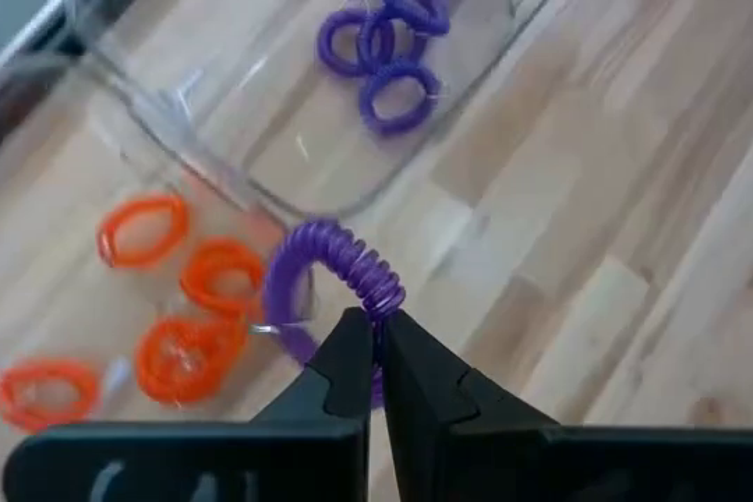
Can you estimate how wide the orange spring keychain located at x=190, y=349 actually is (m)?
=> approx. 0.058 m
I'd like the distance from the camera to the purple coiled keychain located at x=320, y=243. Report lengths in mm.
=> approx. 120 mm
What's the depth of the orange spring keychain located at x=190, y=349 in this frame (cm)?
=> approx. 27.0 cm
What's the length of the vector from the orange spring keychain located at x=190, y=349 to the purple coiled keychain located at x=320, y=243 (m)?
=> approx. 0.182 m
